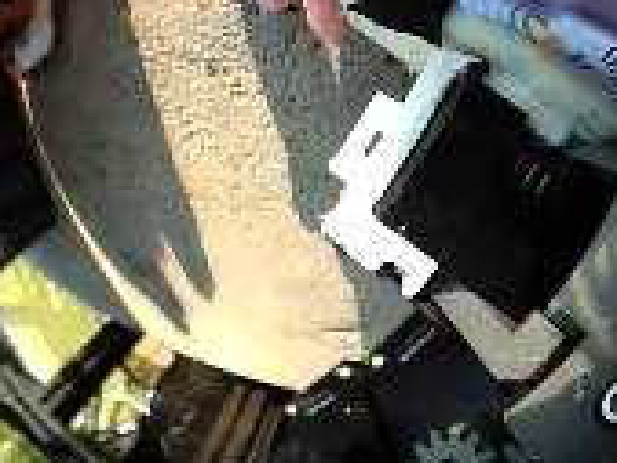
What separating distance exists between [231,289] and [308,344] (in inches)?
2.60

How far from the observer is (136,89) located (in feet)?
0.359

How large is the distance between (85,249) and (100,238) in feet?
0.145

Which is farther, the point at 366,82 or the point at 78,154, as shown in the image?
the point at 78,154

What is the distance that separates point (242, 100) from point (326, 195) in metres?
0.055

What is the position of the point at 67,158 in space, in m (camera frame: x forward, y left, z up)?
(0.153, 0.177, 0.043)

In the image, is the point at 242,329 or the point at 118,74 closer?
the point at 118,74

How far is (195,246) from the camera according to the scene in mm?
163

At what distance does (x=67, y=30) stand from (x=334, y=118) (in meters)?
0.170

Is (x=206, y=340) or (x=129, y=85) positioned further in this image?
(x=206, y=340)

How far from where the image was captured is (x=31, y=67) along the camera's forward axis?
0.090 m

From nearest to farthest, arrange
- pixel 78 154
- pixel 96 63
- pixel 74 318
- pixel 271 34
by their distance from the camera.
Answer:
pixel 271 34, pixel 96 63, pixel 78 154, pixel 74 318

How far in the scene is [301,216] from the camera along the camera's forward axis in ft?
0.429

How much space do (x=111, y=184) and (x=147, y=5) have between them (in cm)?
11.6

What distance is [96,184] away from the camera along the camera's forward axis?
0.158 m

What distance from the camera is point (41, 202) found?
182 mm

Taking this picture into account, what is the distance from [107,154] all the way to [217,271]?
0.101m

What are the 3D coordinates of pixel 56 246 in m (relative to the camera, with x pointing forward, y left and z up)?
(0.242, 0.279, -0.036)

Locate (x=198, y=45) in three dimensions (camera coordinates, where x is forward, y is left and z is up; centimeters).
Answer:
(9.2, 4.6, 7.6)

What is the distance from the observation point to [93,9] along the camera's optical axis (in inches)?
3.41

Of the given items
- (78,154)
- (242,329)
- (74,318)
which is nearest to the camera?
(78,154)

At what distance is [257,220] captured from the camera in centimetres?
13.8

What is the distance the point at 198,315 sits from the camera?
0.213 metres
